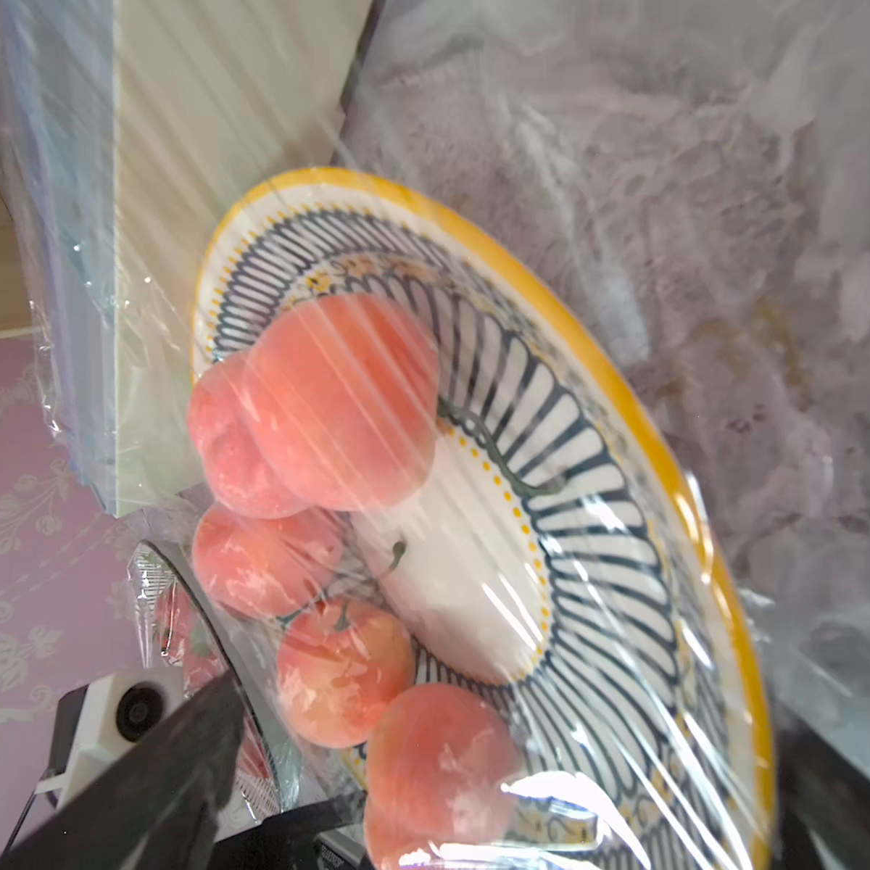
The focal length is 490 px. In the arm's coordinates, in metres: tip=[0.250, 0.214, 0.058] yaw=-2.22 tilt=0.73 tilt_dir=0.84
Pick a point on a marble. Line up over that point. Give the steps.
Marble: pixel (837, 204)
Spot straight below the gripper: (577, 598)
Offset right in the image ≈ 0.031 m
Offset up in the image ≈ 0.084 m
Image right, in the arm's axes = (cos(yaw), sin(yaw)) = (cos(-2.22), sin(-2.22)) = (-0.605, -0.797)
Image up, in the arm's axes = (-sin(yaw), cos(yaw)) = (0.797, -0.605)
Move = offset right × image right + offset up × image up = 0.031 × (-0.605, -0.797) + 0.084 × (0.797, -0.605) = (0.048, -0.076) m
New position = tip + move = (0.250, 0.214) + (0.048, -0.076) = (0.298, 0.138) m
Distance to move = √(0.048² + (-0.076)²) = 0.090 m
Lined up already (within 0.02 m)? 0.090 ≥ 0.02, so no
